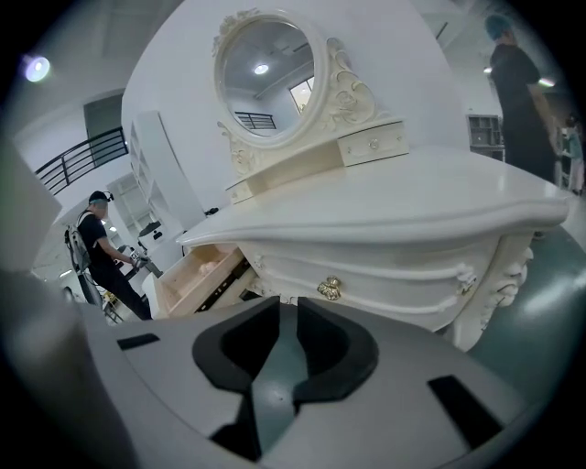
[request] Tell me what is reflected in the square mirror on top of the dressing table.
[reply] The mirror is oval, and it reflects ceiling lights and a railing.
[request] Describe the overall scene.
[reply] A gripper is in front of an ornate white dressing table with an oval mirror and an open drawer on its left side. Two people in dark clothes stand in the room, one on each side of the table. The room has white walls, ceiling lights and a black railing in the upper left.
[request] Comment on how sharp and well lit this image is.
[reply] The scene is brightly lit but a little soft and hazy, with fisheye distortion and dark corners.
[request] what is distance of the point @ column 330, row 287 to the camera
Measure in mm.
[reply] It's 162 mm away.
[request] Let me know the depth of the spot at column 246, row 251. Measure in mm.
[reply] Estimated at 276 mm.
